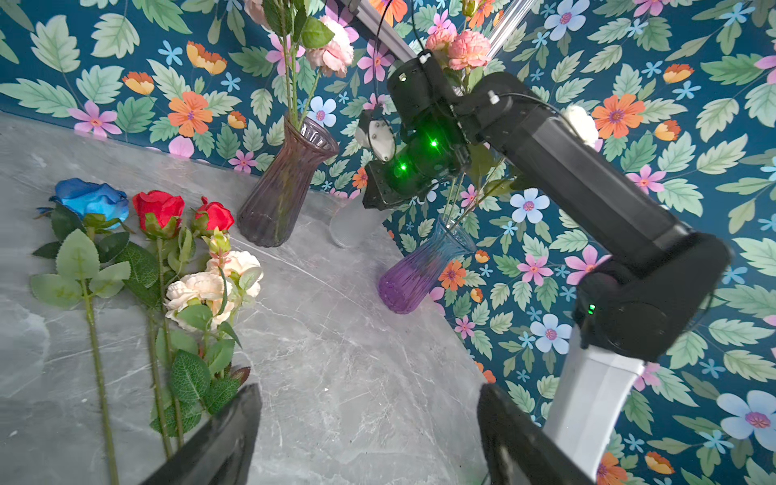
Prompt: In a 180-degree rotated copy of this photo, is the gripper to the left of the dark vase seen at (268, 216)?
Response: Yes.

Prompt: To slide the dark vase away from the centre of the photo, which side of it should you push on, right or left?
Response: Right.

